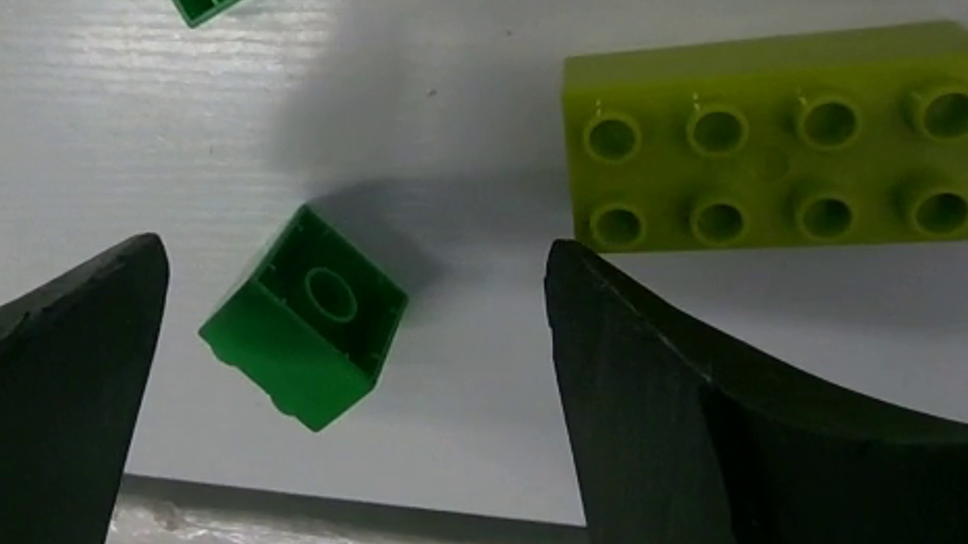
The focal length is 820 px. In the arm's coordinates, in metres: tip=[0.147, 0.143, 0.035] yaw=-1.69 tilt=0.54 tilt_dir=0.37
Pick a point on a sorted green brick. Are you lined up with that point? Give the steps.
Sorted green brick: pixel (308, 327)
Going straight down, the gripper lands at: (390, 199)
Error right in the picture ≈ -0.009 m
Error up in the picture ≈ -0.016 m
Picture right, in the arm's axes = (cos(yaw), sin(yaw)) = (cos(-1.69), sin(-1.69)) = (-0.119, -0.993)
Picture up, in the arm's axes = (-sin(yaw), cos(yaw)) = (0.993, -0.119)
Move = error right · picture right + error up · picture up = -0.009 · (-0.119, -0.993) + (-0.016) · (0.993, -0.119) = (-0.015, 0.011) m
Goal = tip + move = (0.147, 0.143) + (-0.015, 0.011) = (0.132, 0.154) m
Distance to move = √((-0.015)² + 0.011²) = 0.019 m
Lined up (within 0.02 m)? 0.019 < 0.02, so yes
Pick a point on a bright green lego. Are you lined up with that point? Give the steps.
Bright green lego: pixel (848, 136)
Going straight down, the gripper lands at: (390, 199)
Error right in the picture ≈ 0.078 m
Error up in the picture ≈ 0.029 m
Picture right, in the arm's axes = (cos(yaw), sin(yaw)) = (cos(-1.69), sin(-1.69)) = (-0.119, -0.993)
Picture up, in the arm's axes = (-sin(yaw), cos(yaw)) = (0.993, -0.119)
Move = error right · picture right + error up · picture up = 0.078 · (-0.119, -0.993) + 0.029 · (0.993, -0.119) = (0.020, -0.081) m
Goal = tip + move = (0.147, 0.143) + (0.020, -0.081) = (0.167, 0.062) m
Distance to move = √(0.020² + (-0.081)²) = 0.083 m
Lined up (within 0.02 m)? 0.083 ≥ 0.02, so no
